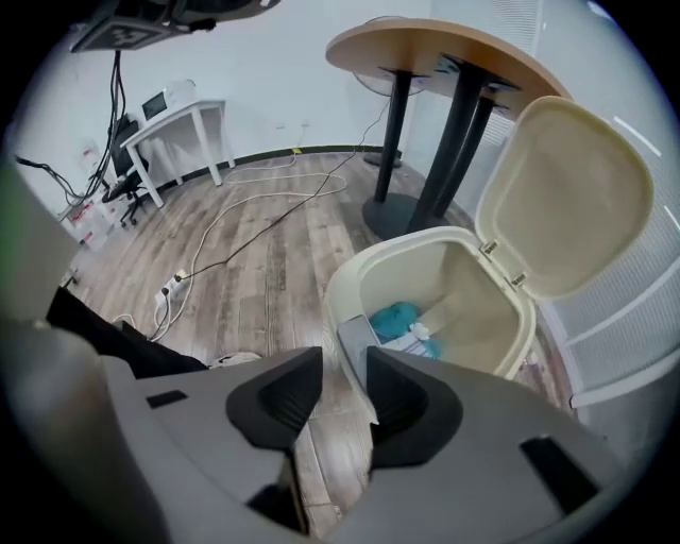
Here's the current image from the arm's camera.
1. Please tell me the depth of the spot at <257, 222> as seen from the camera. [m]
approximately 0.793 m
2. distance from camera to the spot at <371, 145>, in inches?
approximately 59.8 in
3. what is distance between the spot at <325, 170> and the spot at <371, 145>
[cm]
approximately 79.4 cm
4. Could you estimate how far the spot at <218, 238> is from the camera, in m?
approximately 0.719 m
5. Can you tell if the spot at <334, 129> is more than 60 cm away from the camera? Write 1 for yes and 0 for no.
1
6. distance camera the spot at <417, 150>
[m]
approximately 1.295 m
